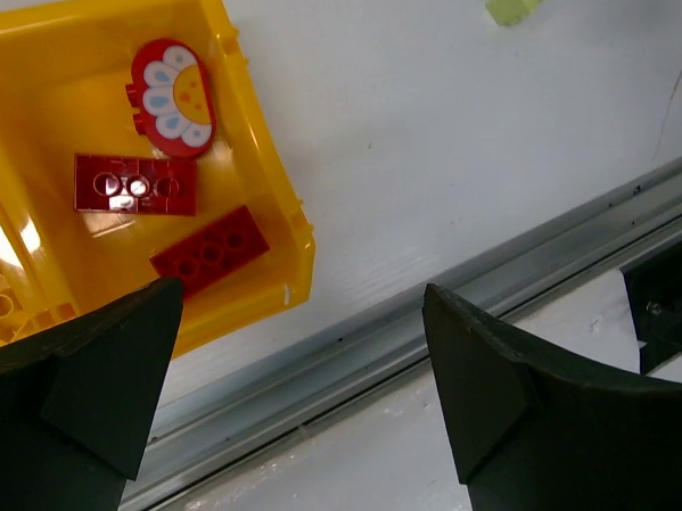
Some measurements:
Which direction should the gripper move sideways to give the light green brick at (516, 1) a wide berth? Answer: Left.
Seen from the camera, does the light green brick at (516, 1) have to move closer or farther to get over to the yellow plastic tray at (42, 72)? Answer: Closer.
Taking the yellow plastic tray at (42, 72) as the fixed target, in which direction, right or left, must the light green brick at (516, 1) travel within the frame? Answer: Left.
